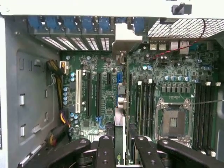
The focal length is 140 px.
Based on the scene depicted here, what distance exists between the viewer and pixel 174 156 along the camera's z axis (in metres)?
0.092

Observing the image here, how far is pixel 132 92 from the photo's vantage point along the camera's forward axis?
11.16 inches

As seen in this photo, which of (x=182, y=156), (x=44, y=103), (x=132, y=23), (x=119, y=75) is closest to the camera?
(x=182, y=156)

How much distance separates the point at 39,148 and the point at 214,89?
33.9cm

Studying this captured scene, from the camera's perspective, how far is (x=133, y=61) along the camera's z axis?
282mm

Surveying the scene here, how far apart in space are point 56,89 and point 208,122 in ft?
1.047

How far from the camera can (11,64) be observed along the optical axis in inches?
5.76

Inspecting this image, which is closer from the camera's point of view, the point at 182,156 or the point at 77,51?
the point at 182,156

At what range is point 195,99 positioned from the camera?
28.6 centimetres

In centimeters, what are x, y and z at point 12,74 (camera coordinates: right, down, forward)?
(-10.8, -1.2, 14.9)

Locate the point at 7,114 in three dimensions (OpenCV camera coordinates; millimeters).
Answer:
(-109, 30, 142)

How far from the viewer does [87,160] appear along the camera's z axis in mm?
94

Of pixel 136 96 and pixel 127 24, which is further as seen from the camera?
pixel 136 96

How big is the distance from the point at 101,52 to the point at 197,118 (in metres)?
0.244

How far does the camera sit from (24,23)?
16.4 cm

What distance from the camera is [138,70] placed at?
28.2cm

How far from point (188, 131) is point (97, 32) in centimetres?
27.0

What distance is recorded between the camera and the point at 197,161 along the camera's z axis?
79mm

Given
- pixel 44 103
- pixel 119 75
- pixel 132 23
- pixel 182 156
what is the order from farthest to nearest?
pixel 119 75, pixel 44 103, pixel 132 23, pixel 182 156

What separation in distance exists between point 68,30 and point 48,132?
17.3 cm

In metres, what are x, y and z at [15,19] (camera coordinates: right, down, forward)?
(-0.106, -0.073, 0.149)

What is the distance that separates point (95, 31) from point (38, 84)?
11.5 centimetres

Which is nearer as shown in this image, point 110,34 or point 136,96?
point 110,34
